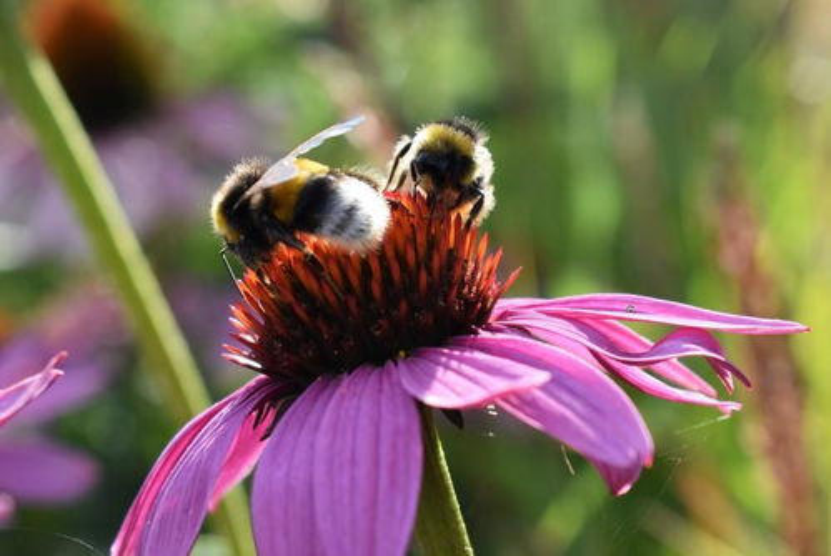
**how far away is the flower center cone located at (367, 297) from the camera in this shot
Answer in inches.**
around 9.2 inches

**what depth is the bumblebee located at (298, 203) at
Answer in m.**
around 0.229 meters

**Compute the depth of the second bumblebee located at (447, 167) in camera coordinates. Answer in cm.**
around 24.6 centimeters

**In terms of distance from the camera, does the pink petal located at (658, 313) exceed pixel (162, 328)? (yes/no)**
no

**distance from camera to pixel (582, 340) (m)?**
around 0.225 meters

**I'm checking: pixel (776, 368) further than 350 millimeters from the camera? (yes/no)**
no

